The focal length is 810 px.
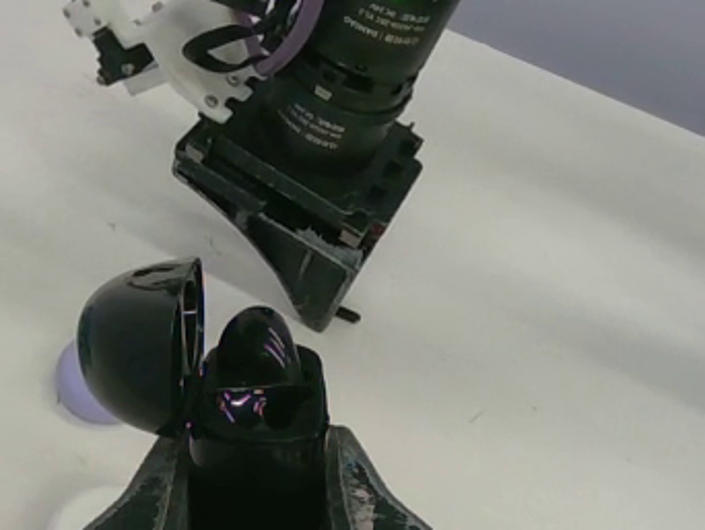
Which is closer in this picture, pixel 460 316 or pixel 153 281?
pixel 153 281

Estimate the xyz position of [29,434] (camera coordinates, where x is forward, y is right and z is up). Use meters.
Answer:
(0.348, -0.147, -0.076)

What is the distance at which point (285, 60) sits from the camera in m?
0.323

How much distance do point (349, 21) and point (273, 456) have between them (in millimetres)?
226

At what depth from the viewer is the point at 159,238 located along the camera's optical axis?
18.12 inches

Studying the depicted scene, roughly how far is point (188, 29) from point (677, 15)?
20.08 inches

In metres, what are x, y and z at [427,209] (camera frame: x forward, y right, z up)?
(0.536, 0.048, 0.035)

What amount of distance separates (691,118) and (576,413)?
1.388 feet

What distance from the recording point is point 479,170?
0.581 m

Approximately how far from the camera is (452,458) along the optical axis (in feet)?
1.296

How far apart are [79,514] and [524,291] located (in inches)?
11.55

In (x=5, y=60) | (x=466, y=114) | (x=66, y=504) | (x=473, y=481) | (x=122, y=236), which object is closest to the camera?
(x=66, y=504)

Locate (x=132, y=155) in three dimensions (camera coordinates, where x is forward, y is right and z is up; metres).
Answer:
(0.509, -0.140, 0.069)

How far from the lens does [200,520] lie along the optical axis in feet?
0.386

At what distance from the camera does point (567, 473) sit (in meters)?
0.406

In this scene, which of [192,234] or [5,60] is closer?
[192,234]

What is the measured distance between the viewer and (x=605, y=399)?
1.476 feet

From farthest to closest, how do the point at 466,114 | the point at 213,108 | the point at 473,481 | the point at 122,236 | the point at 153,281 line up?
the point at 466,114 > the point at 122,236 > the point at 473,481 > the point at 213,108 > the point at 153,281

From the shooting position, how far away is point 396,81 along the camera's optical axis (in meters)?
0.328

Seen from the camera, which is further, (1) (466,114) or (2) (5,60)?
(1) (466,114)

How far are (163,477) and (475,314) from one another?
1.230ft

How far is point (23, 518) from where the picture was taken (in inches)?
12.54

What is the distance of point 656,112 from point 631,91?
0.029 metres
